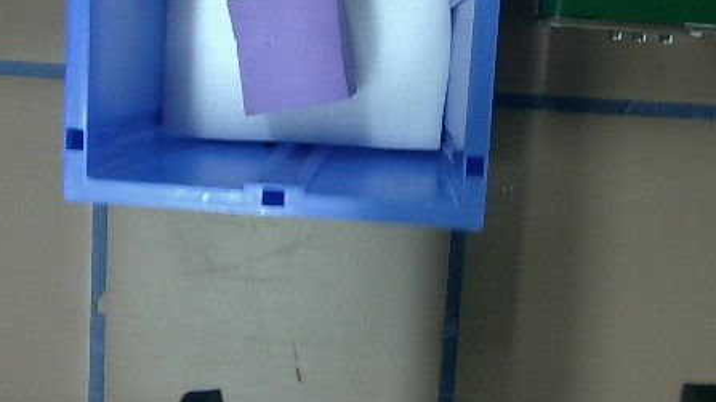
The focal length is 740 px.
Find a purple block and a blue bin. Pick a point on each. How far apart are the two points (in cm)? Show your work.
Purple block: at (290, 32), depth ≈ 35.3 cm
Blue bin: at (119, 157), depth ≈ 34.4 cm
Difference across the image ≈ 9.8 cm
Depth difference = 35.3 - 34.4 = 0.9 cm
Straight-line distance = √(difference across the image² + depth difference²) = √(9.8² + 0.9²) = 9.8 cm
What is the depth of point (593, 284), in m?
0.449
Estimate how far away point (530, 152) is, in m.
0.441
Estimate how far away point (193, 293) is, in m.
0.447
